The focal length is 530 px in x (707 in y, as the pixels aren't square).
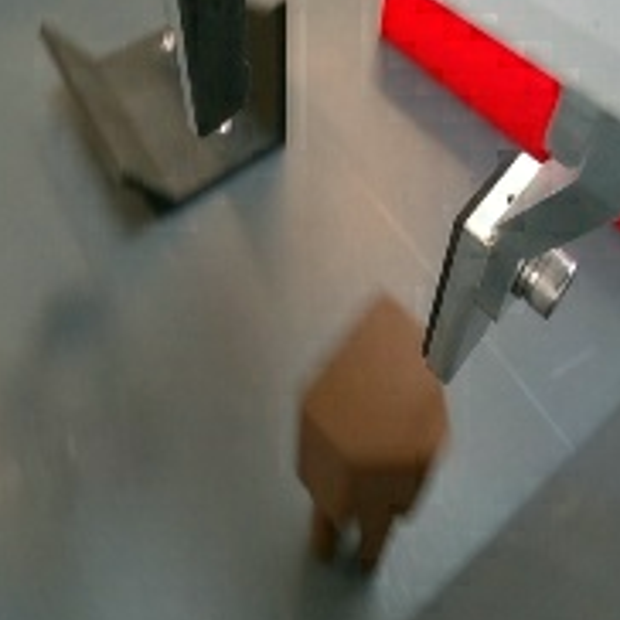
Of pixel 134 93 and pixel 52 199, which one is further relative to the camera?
pixel 134 93

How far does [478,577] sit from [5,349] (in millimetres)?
237

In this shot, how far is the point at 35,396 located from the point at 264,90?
7.05 inches

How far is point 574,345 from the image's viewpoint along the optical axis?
280mm

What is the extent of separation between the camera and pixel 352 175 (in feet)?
1.077

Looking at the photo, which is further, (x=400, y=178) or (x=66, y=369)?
(x=400, y=178)

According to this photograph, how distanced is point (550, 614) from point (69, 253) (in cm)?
26.3

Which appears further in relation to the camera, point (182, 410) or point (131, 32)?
point (131, 32)

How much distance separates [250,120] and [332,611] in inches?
8.75

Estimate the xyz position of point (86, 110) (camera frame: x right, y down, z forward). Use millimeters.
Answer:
(-123, -82, 289)

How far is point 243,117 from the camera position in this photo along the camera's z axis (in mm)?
336

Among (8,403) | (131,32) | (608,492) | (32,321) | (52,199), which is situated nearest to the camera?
(608,492)

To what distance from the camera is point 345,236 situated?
30.6cm

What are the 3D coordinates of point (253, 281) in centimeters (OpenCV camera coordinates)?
(-3.1, -1.2, 29.0)

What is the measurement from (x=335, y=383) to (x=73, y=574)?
5.53 inches

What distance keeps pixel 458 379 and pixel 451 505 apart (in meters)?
0.050

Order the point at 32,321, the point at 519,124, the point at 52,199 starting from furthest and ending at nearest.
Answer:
the point at 519,124
the point at 52,199
the point at 32,321

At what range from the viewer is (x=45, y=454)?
0.790 feet

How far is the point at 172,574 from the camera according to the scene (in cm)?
22.1

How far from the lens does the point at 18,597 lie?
0.701 ft

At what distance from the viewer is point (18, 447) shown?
0.793ft

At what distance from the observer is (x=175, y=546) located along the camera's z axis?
22.6cm

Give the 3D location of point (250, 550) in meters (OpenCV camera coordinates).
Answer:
(-0.026, 0.077, 0.226)
